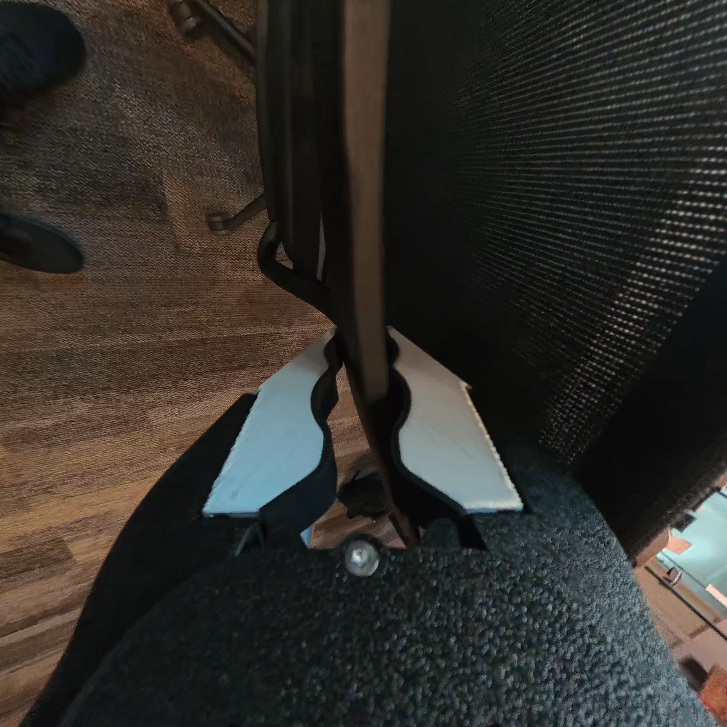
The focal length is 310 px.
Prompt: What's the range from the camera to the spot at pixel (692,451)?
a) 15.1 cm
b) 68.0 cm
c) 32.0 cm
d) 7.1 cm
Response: d) 7.1 cm

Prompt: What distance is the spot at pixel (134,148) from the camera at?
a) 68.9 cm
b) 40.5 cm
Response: a) 68.9 cm

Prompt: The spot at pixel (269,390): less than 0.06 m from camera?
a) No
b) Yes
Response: a) No

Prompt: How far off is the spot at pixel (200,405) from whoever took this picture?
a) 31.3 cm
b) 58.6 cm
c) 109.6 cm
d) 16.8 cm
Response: c) 109.6 cm

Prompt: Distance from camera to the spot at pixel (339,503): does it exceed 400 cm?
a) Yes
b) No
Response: b) No

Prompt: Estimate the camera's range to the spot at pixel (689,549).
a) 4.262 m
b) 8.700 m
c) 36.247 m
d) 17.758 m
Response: a) 4.262 m

